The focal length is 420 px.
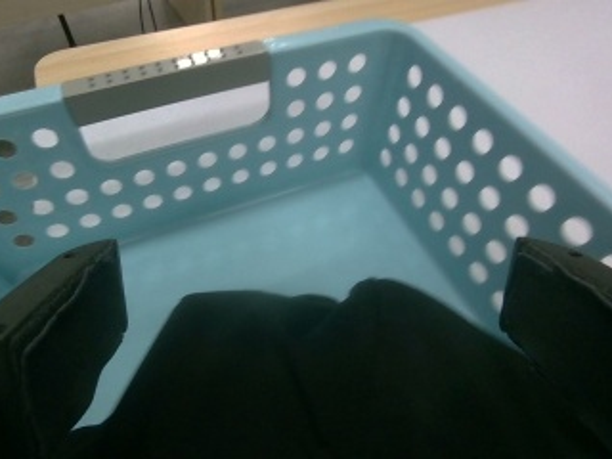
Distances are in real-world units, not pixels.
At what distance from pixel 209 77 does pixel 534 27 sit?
0.332 m

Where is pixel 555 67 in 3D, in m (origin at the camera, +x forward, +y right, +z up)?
(0.334, 0.190, 0.124)

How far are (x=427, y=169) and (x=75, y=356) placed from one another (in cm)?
16.4

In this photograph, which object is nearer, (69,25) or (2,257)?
(2,257)

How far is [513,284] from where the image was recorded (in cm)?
9.6

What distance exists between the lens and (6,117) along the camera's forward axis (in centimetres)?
13.9

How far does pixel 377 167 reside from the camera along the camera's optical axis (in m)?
0.228

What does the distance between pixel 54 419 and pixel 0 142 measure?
128mm

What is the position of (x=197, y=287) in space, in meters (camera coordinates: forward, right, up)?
(0.194, -0.052, -0.028)

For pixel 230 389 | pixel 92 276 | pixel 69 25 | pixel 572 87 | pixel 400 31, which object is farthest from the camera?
pixel 69 25

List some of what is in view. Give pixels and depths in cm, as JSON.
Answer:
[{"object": "basket", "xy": [458, 173], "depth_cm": 17.7}]

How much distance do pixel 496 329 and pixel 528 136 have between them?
8.4cm

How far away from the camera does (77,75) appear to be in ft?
1.040

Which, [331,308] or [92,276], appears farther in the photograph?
[331,308]

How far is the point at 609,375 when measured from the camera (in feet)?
0.246

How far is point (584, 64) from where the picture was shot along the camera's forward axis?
0.340m

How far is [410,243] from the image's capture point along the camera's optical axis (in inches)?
8.48

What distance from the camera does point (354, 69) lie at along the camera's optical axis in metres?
0.190
